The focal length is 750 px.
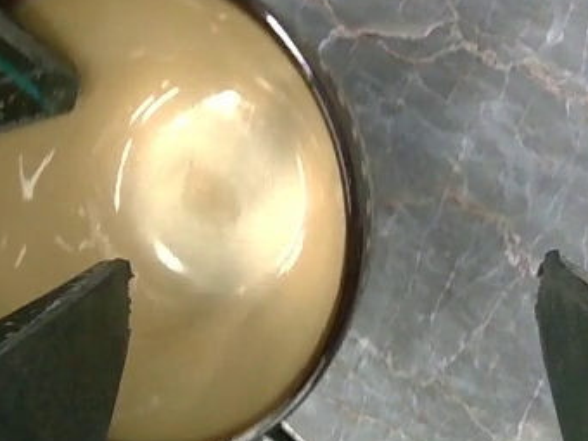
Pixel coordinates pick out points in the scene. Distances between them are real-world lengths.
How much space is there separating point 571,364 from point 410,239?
0.367ft

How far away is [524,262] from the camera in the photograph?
0.745 feet

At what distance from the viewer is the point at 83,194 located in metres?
0.208

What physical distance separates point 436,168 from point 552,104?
41 mm

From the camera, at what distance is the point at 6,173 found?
197mm

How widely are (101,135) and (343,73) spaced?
83mm

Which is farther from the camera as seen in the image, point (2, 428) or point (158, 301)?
point (158, 301)

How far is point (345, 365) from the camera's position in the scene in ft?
0.784

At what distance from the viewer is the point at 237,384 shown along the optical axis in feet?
0.569

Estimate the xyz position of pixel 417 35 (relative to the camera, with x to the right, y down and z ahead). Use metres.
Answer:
(0.040, -0.060, 0.239)

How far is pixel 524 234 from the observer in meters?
0.228

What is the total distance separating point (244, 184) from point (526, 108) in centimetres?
9.3

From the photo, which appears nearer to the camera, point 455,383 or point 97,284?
point 97,284

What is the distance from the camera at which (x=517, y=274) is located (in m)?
0.227

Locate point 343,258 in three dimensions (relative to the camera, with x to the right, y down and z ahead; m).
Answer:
(0.010, 0.007, 0.147)

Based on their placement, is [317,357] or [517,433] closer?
[317,357]

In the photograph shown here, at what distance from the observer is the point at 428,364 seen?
0.763 feet

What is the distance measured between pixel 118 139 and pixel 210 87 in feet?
0.107

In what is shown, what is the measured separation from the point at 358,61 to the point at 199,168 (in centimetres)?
7.0

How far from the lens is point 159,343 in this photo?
196mm

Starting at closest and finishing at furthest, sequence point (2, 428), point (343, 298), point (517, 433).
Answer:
1. point (2, 428)
2. point (343, 298)
3. point (517, 433)

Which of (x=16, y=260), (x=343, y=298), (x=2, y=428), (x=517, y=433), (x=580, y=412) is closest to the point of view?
(x=2, y=428)

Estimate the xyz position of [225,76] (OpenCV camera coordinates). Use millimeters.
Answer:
(-17, -36, 186)
